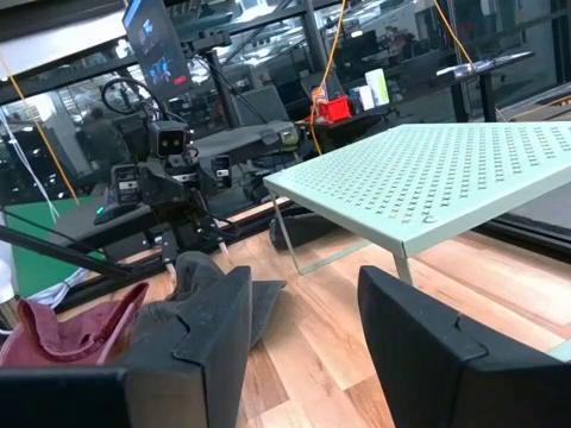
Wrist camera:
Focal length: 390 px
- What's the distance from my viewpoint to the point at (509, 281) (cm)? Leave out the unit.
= 40.9
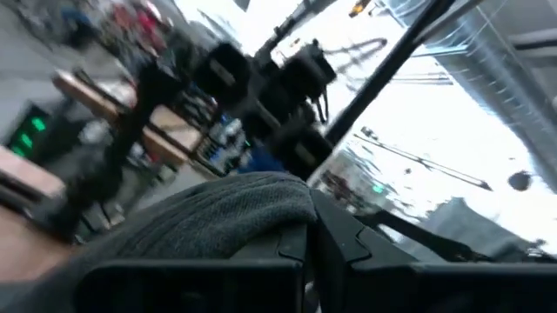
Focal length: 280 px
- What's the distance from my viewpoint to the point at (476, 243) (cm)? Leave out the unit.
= 187.9
